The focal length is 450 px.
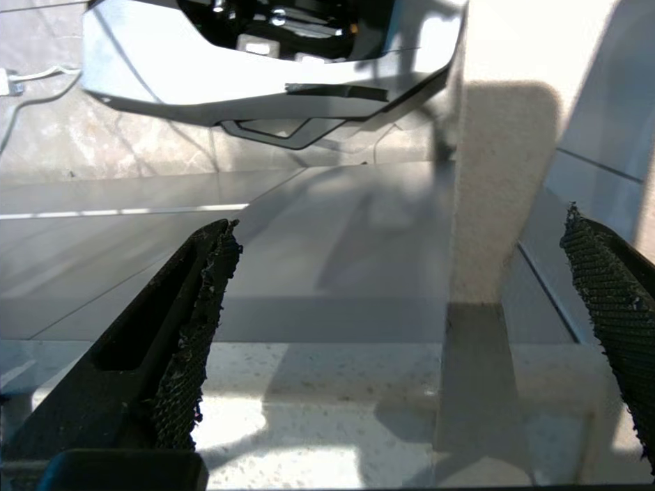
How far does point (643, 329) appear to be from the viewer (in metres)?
0.077

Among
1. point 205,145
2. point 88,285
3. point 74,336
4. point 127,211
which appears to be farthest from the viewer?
point 205,145

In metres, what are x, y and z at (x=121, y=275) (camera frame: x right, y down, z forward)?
(-0.169, 0.025, 0.380)

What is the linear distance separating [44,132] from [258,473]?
3.894 feet

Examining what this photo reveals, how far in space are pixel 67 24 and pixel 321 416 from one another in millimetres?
1173

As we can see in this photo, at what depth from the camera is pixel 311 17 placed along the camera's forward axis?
2.540ft

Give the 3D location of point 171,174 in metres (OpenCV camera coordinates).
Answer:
(-0.367, -0.167, 1.088)

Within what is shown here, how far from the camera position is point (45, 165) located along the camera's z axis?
1.121 m

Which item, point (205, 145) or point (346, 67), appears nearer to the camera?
point (346, 67)

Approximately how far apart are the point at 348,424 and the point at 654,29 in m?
0.141

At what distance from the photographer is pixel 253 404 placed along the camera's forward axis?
160mm

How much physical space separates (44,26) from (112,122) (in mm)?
241

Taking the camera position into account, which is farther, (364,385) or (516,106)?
(364,385)

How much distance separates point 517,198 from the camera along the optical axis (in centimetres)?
11.5

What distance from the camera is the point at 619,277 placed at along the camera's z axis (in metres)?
0.085

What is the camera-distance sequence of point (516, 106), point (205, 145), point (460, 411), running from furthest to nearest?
point (205, 145) → point (460, 411) → point (516, 106)

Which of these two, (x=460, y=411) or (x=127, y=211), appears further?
(x=127, y=211)

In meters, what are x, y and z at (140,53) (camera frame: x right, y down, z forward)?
(-0.302, -0.312, 0.747)

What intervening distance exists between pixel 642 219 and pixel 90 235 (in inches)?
21.55

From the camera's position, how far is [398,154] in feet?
3.199

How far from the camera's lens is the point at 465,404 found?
138 mm

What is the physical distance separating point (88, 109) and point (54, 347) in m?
1.018

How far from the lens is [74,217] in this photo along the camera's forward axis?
2.098 feet
